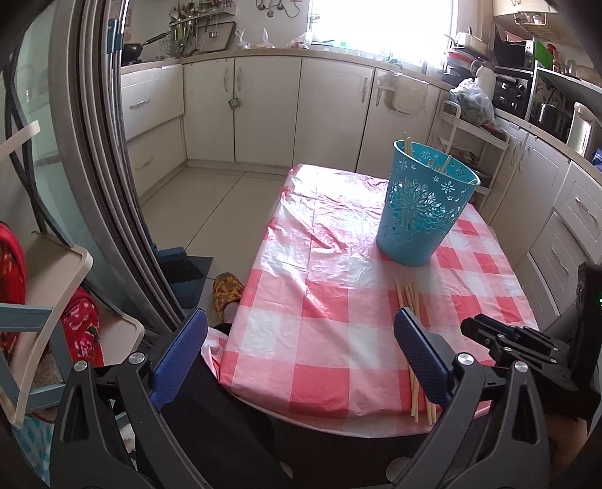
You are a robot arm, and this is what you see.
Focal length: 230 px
1. Can you tell how much farther the camera is from the surface at (238, 49) than from the surface at (378, 344), in millimetres?
744 mm.
2. Measured from the camera, is the surface at (240, 407) farther than the blue basket at (425, 211)?
No.
3. How far back from the lens is the surface at (367, 194), in millimetres?
471 mm.
4. In this picture, how far from the camera is the surface at (316, 129), in millimetres?
1161 mm.
5. How far away from the viewer does the surface at (301, 149) sit, in millimetres?
1258 mm.
6. What is the depth value of the surface at (205, 424), in millimetres?
135 mm.
7. what is distance between the surface at (316, 129) and the blue basket at (425, 211)
Measure in millimetres.
1078 mm.
